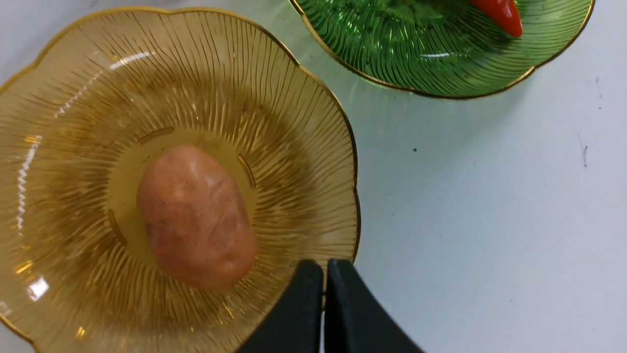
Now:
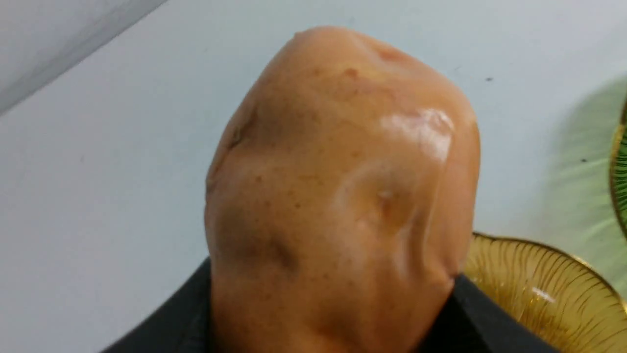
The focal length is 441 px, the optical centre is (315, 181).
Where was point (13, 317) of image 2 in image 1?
out of view
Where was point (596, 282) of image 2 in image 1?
[268, 39]
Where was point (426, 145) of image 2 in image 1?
moved
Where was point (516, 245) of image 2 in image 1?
[198, 15]
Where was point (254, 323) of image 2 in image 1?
moved
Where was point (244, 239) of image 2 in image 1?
moved
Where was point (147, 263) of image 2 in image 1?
out of view
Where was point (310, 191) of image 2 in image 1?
moved
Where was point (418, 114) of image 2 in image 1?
moved
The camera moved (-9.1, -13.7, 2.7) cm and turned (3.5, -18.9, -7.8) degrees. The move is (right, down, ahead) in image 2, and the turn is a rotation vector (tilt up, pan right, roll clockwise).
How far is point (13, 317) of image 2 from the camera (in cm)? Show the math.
In image 1: out of view, so can't triangulate
Estimated depth ≈ 39.1 cm
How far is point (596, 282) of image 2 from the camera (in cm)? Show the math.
In image 1: (268, 39)
Lens distortion: small
With the camera's turn undone = (268, 39) rotated by (-3.5, 18.9, 7.8) degrees = (433, 70)
Disparity in y = 70 − 282 = -212 px
Pixels from centre = 70 − 181 = -111 px
Depth = (focal length × move down − pixels from centre × move ahead) / disparity = (441 × (-13.7) − (-111) × 2.7) / (-212) = (-6041.7 − (-299.7)) / (-212) = -5742 / (-212) = 27.1 cm
